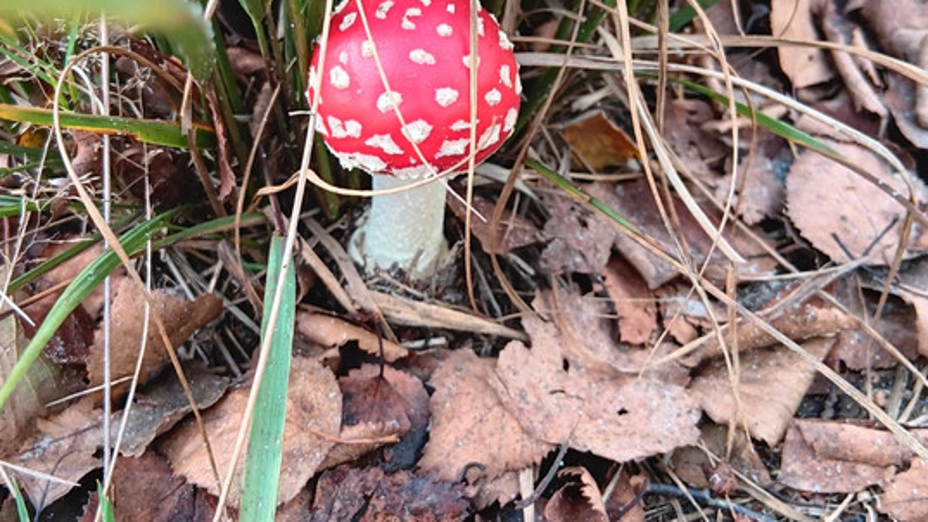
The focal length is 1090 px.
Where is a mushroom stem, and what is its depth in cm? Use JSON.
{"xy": [403, 229], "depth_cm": 30.7}
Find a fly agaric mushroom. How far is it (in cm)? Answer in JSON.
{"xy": [410, 108], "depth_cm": 24.5}
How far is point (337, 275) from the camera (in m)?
0.32
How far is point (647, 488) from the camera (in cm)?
28.8
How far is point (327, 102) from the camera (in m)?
0.25
